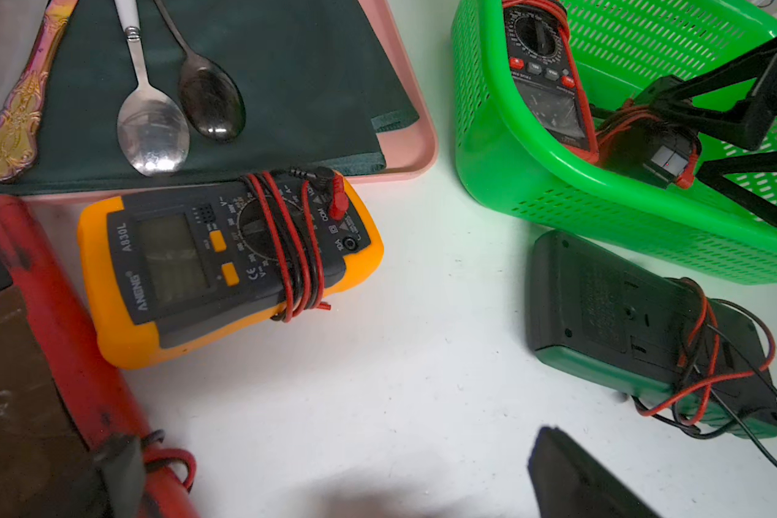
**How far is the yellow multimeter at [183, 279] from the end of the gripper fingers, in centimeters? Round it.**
11 cm

